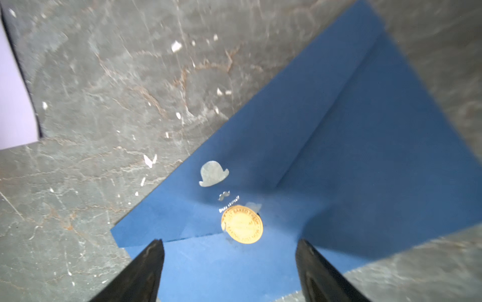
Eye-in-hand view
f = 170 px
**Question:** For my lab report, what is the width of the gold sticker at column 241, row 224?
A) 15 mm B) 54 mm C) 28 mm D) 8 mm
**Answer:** C

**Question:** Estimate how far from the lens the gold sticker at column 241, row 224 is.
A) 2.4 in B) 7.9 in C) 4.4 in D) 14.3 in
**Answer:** C

